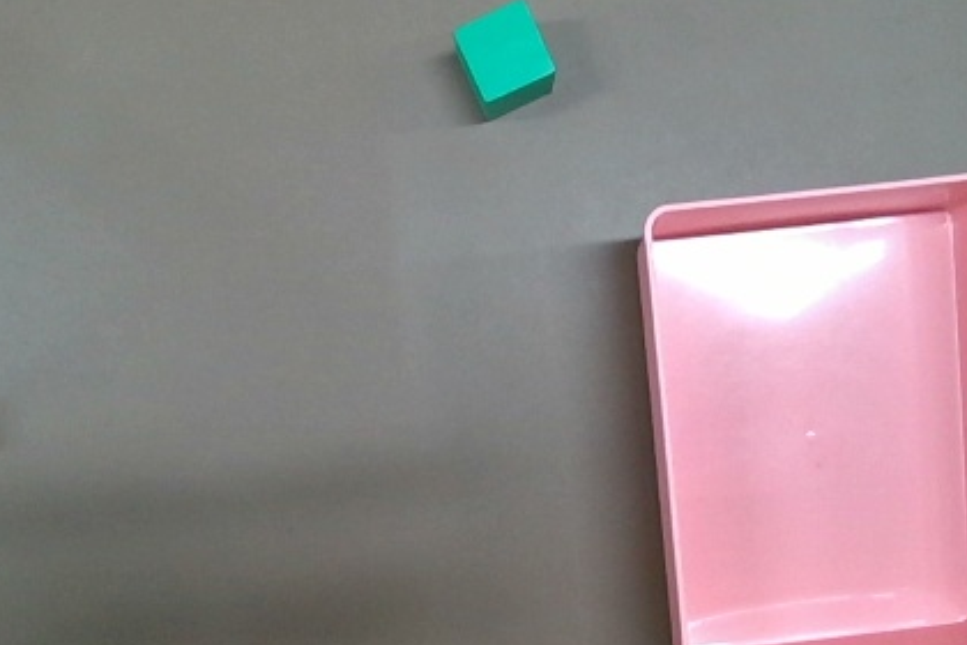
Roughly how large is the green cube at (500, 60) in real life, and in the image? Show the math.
True size ≈ 5.0 cm
Opposite edges: (469, 75), (544, 41)
Apparent size = √((544 - 469)² + (75 - 41)²) = 82 px
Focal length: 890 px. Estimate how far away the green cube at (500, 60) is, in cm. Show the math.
Distance = focal length · true size / apparent size = 890 · 5.0 / 82 = 54.3 cm
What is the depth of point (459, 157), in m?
0.601
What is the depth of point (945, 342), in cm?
62.7
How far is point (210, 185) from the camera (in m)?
0.599
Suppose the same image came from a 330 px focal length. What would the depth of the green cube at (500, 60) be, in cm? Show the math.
Distance = focal length · true size / apparent size = 330 · 5.0 / 82 = 20.1 cm
